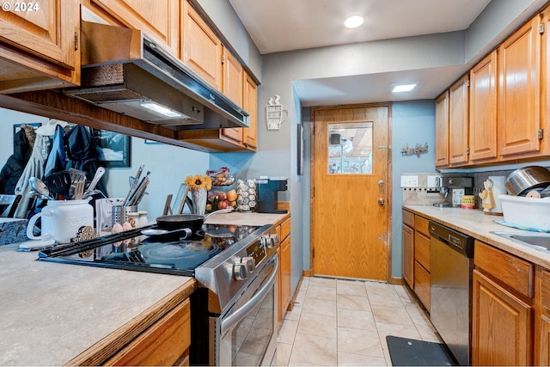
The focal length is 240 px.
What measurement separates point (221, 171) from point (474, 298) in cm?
195

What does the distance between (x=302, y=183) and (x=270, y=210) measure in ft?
3.27

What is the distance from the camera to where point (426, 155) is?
2734mm

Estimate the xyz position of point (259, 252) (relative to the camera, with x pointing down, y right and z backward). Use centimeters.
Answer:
(32, -7, -113)

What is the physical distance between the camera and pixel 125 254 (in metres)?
0.88

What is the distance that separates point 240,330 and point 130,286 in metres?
0.50

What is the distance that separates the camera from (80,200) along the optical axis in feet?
3.36

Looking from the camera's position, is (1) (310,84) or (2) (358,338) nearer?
(2) (358,338)

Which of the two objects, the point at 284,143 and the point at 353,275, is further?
the point at 353,275

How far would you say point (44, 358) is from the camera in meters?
0.36

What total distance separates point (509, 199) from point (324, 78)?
5.22ft

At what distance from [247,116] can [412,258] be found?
2087 millimetres

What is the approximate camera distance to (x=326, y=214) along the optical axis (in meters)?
2.99

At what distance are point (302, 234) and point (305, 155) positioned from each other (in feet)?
3.20

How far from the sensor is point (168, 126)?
157 centimetres

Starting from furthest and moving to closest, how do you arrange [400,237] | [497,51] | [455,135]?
[400,237] > [455,135] > [497,51]

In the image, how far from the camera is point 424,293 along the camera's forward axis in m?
2.07

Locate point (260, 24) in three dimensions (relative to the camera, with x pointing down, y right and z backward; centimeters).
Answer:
(-122, -11, -187)

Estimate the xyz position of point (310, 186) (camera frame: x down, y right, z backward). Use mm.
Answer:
(43, 445, -3035)

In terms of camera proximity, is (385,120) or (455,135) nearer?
(455,135)

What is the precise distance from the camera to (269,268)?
126cm

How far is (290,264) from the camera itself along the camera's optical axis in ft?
6.87

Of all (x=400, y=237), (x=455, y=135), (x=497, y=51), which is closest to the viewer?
(x=497, y=51)
